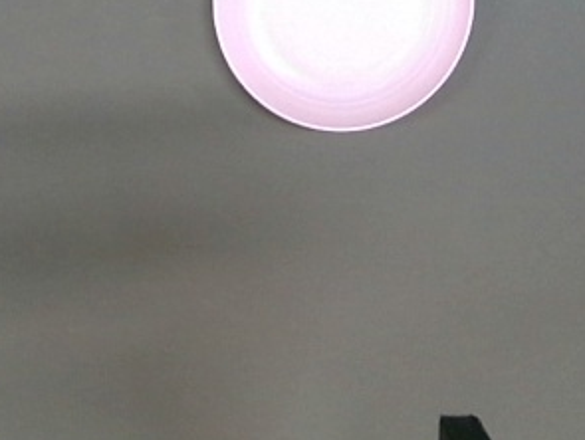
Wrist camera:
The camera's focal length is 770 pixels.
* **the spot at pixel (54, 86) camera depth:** 0.608 meters
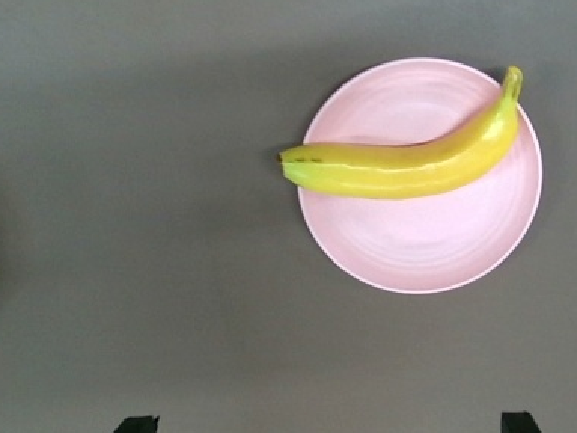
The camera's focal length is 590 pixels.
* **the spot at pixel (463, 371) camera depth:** 0.542 meters
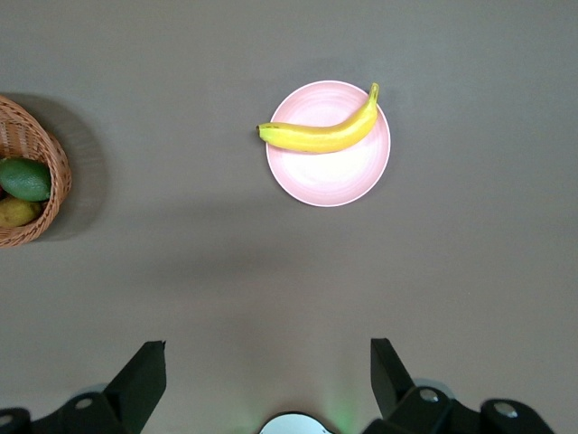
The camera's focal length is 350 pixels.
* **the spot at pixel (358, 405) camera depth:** 0.689 meters
